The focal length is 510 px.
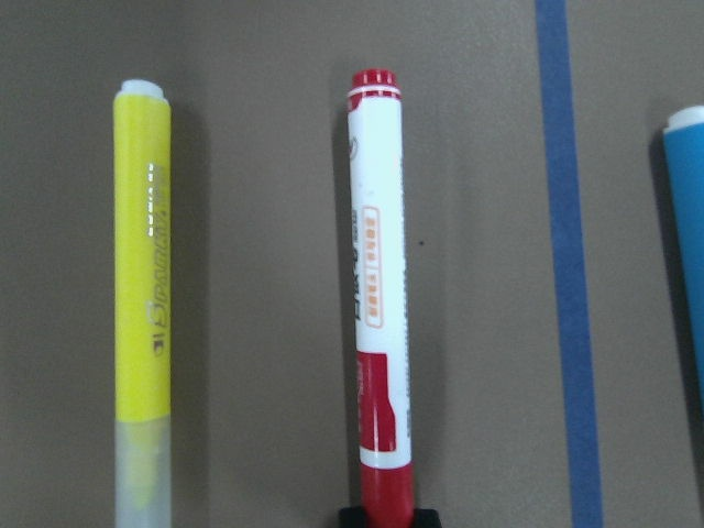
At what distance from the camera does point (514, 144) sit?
0.532 ft

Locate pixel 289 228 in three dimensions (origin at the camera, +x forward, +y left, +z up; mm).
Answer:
(160, 19, 12)

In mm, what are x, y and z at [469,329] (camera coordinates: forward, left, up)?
(161, -37, -20)

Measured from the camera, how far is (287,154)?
16.0 cm

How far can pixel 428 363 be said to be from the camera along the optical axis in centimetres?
16.0

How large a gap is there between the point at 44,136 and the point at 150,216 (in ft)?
0.15

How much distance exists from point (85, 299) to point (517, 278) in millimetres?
135

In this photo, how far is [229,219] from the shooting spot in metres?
0.16

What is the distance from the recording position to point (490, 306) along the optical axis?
16.1 centimetres

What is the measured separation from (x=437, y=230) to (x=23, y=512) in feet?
0.51

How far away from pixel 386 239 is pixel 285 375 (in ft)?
0.18

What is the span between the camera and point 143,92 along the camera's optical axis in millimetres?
145

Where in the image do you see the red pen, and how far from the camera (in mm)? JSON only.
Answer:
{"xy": [375, 276], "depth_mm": 141}

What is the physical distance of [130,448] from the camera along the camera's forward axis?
144 mm

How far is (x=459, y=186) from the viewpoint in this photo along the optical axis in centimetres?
16.2
